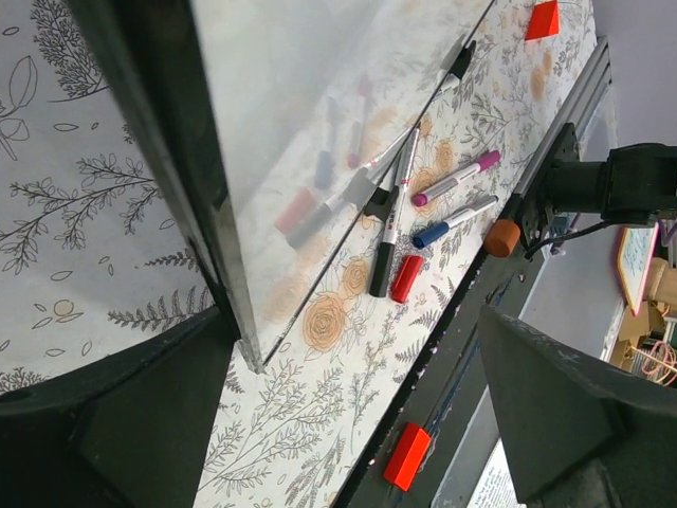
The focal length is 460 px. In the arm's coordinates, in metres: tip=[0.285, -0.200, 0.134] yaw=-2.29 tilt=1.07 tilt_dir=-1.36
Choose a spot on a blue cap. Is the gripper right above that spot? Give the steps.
Blue cap: pixel (426, 237)
Going straight down, the gripper lands at: (179, 279)
Offset right in the image: about 0.210 m
Offset up in the image: about 0.015 m
Image right, in the arm's axes = (cos(yaw), sin(yaw)) = (cos(-2.29), sin(-2.29)) = (-0.659, -0.752)
Image up, in the arm's axes = (-sin(yaw), cos(yaw)) = (0.752, -0.659)
Move = offset right * image right + offset up * image up = 0.210 * (-0.659, -0.752) + 0.015 * (0.752, -0.659) = (-0.127, -0.168) m
Target = tip + move = (0.285, -0.200) + (-0.127, -0.168) = (0.158, -0.368) m
Length of the move = sqrt((-0.127)^2 + (-0.168)^2) = 0.211 m
Lined up (within 0.02 m)? 0.211 >= 0.02, so no
